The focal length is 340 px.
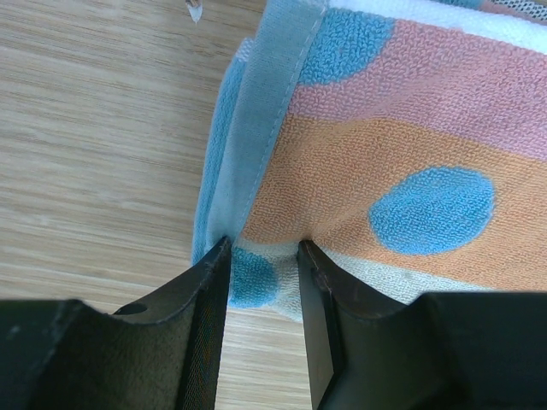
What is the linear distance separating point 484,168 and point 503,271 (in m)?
0.054

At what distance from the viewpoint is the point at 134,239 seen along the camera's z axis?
15.5 cm

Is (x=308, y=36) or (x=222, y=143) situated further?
(x=222, y=143)

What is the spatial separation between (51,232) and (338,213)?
130 mm

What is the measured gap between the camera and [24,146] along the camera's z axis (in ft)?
0.432

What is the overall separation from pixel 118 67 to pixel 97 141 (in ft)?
0.101

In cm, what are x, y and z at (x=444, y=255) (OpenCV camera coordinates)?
(7.2, 2.1, 14.1)

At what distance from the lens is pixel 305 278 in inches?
4.56

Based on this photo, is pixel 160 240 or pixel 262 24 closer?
pixel 262 24

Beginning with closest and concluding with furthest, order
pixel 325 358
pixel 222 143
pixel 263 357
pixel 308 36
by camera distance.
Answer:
pixel 325 358, pixel 308 36, pixel 222 143, pixel 263 357

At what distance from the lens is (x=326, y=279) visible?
3.81 inches

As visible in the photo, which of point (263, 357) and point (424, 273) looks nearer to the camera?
point (424, 273)

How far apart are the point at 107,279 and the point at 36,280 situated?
3.7cm

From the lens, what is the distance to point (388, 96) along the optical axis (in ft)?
0.362

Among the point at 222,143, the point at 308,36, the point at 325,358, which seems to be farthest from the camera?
the point at 222,143

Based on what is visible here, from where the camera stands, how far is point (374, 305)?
77mm

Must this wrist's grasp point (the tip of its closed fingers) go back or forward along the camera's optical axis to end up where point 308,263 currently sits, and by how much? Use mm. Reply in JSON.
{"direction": "back", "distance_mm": 36}

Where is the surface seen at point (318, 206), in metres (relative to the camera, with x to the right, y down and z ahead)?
(0.017, 0.000, 0.131)

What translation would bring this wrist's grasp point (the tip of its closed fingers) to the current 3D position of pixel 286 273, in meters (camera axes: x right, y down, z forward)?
(0.009, 0.012, 0.002)

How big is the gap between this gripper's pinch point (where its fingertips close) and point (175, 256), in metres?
0.046

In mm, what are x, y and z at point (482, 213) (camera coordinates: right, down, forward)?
(81, 2, 130)

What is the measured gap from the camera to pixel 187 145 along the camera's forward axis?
0.132 m

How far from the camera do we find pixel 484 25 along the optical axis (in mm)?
100

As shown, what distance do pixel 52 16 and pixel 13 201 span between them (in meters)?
0.081

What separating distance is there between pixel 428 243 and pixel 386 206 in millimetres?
26

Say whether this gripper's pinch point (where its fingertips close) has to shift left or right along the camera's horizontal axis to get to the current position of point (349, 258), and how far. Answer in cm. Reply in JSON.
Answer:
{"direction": "right", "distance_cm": 3.6}

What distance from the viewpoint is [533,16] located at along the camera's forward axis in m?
0.102
